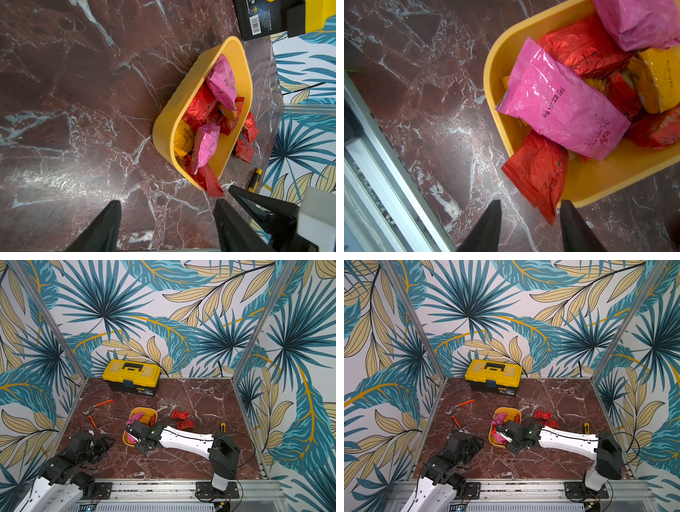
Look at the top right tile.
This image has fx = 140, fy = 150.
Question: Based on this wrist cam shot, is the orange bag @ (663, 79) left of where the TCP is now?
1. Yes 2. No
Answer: 2

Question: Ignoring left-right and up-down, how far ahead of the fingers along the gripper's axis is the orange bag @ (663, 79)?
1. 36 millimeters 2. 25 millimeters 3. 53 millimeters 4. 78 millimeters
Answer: 4

